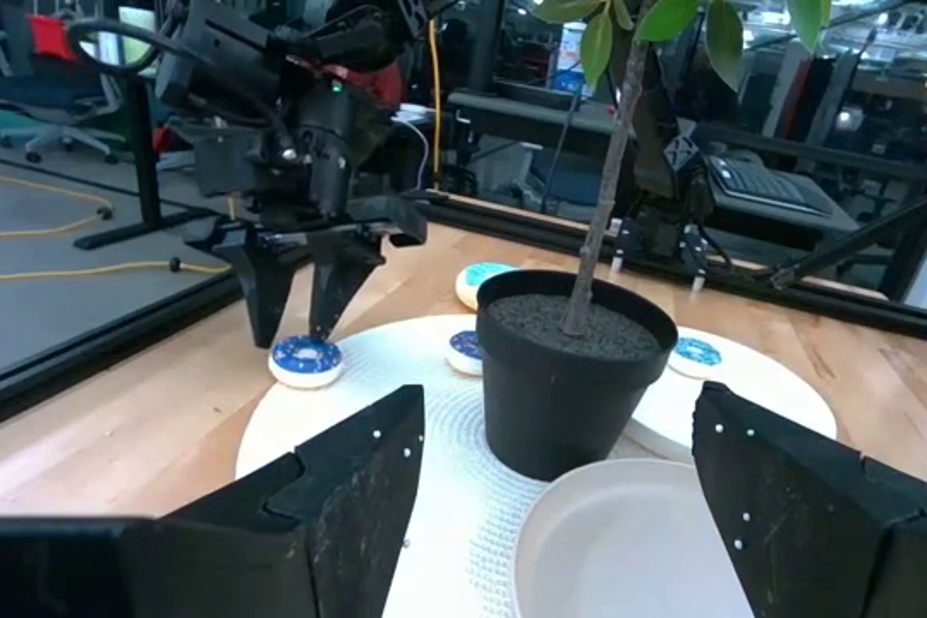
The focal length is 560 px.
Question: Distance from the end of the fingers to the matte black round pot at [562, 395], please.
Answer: 19.4 centimetres

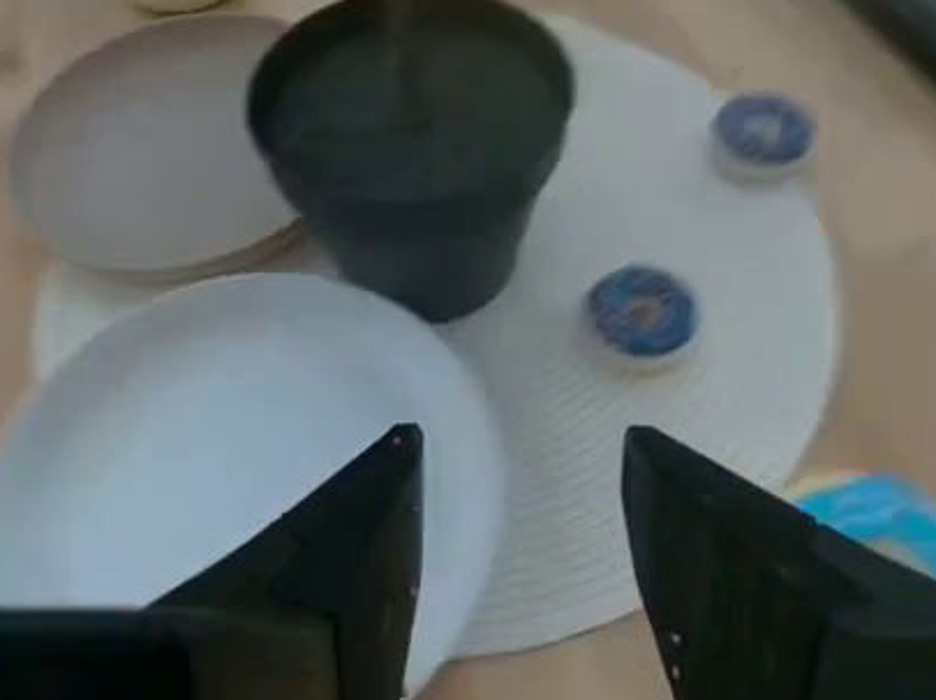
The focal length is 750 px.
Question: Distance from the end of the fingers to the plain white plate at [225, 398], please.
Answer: 23.3 centimetres

